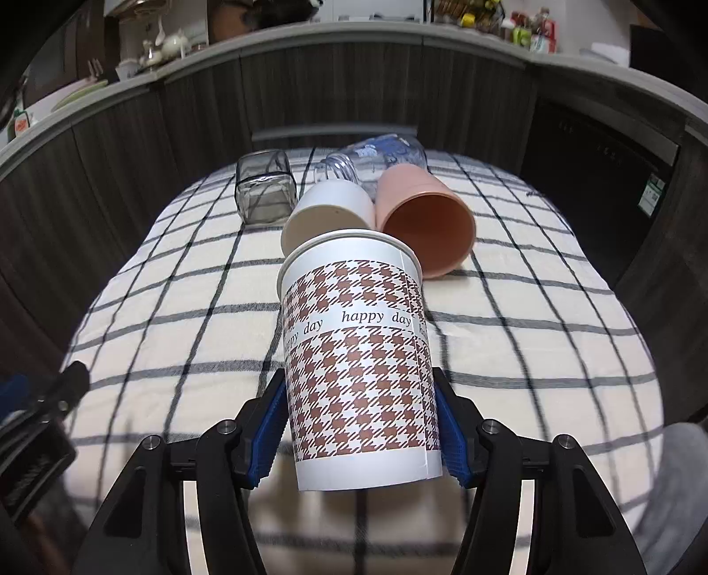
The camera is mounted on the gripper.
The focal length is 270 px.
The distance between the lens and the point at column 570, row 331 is 17.4 cm.
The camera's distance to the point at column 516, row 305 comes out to 19.3 cm.
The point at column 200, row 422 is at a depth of 13.3 cm.
